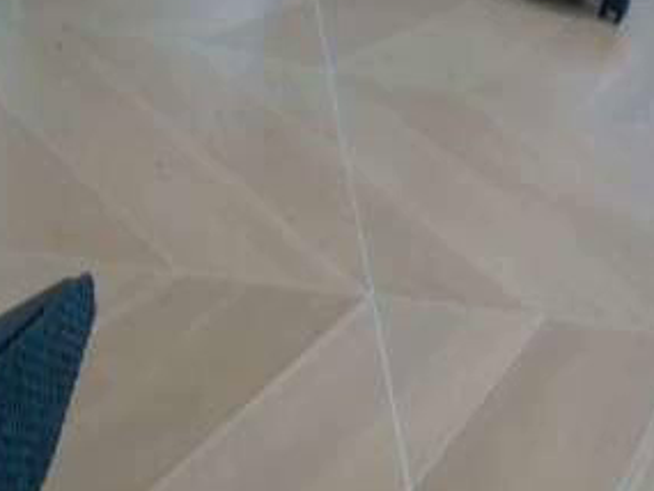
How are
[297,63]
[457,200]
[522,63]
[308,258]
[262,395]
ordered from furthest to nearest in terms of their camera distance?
[522,63] > [297,63] > [457,200] > [308,258] > [262,395]

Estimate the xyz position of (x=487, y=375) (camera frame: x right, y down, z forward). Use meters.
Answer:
(0.164, 0.099, 0.753)

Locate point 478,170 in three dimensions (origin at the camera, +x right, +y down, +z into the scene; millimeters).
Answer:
(205, -75, 1011)

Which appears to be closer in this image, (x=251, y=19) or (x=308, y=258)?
(x=308, y=258)

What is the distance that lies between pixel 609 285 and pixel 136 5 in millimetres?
715

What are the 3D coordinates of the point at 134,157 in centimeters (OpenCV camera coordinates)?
(-22.1, -7.5, 85.7)

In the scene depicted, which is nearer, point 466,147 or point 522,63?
point 466,147

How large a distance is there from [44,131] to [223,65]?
0.906 feet

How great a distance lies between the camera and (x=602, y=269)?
3.031 ft

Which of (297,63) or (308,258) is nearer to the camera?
(308,258)

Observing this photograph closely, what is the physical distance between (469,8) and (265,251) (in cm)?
74.4

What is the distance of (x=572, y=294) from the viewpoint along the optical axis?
34.50 inches

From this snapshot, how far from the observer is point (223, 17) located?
1.129m

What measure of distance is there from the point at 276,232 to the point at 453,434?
0.264 metres

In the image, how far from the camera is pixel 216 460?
0.614 metres

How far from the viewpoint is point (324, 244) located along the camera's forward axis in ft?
2.726

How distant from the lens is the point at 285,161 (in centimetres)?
92.3

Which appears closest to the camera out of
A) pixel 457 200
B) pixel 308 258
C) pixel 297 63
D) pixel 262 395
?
pixel 262 395

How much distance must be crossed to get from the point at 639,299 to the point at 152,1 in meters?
0.745

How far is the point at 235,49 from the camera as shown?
1075 millimetres

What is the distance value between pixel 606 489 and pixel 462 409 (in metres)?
0.145

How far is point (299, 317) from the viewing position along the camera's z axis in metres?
0.747

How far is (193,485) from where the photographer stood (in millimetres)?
591
